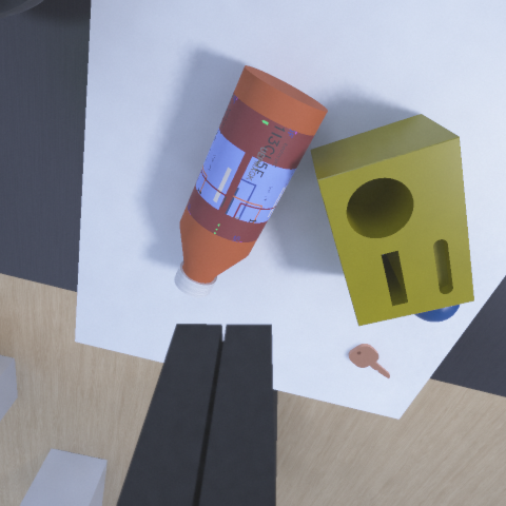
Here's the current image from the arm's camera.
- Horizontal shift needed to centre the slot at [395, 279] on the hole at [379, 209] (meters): 0.051m
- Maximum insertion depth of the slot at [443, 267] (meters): 0.008m
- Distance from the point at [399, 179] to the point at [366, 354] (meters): 0.200m
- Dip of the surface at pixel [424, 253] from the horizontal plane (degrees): 0 degrees
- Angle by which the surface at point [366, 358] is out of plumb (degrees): 90 degrees
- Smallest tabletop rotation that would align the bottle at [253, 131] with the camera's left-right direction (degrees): 65 degrees
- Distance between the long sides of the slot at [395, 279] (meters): 0.010m
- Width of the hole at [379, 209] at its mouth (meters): 0.038m
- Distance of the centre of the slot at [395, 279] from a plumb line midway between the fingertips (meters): 0.111m
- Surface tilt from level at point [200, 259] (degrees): 27 degrees
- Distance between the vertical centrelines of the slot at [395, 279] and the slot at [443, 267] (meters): 0.029m
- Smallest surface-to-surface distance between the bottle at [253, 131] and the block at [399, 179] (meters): 0.007m
